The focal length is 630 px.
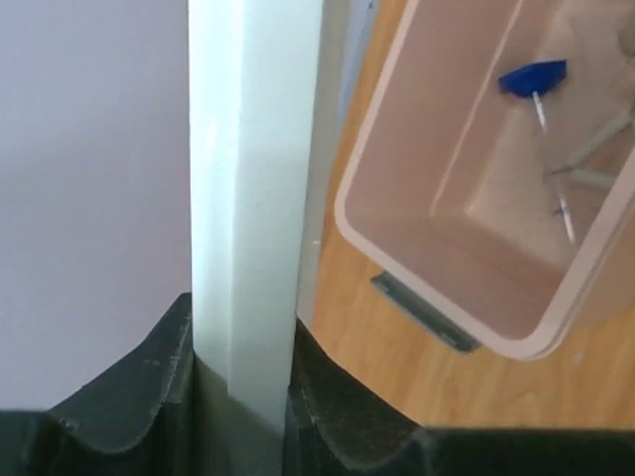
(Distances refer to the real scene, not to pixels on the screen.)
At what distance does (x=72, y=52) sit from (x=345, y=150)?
32.5 cm

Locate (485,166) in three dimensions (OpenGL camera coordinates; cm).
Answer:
(14.9, 6.5, -58.4)

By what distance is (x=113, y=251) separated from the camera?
0.656 meters

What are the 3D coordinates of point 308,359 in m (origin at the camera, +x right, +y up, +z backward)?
(-0.002, -0.020, -0.104)

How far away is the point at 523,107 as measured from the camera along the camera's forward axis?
22.02 inches

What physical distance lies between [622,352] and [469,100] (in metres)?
0.233

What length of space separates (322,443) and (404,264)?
0.409m

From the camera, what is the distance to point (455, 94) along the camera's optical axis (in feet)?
1.765

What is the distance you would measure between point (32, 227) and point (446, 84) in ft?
1.346

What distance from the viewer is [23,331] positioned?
2.058 feet

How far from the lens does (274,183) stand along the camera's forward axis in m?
0.082

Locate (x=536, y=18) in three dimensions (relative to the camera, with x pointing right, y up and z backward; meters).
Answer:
(0.178, 0.182, -0.536)

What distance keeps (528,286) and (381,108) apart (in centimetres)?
18.3

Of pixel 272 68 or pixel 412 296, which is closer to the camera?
pixel 272 68

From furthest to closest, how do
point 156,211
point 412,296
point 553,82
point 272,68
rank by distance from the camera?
point 156,211 > point 553,82 > point 412,296 > point 272,68

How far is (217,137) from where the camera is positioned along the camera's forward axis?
0.080 metres

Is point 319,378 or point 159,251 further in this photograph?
point 159,251

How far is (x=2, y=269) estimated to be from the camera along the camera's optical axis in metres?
0.589

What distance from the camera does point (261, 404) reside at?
0.097m

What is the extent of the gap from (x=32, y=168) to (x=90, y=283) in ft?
0.478

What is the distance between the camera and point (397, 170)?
540mm

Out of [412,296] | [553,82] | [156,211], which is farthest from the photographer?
[156,211]

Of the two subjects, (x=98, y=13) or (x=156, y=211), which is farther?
(x=156, y=211)
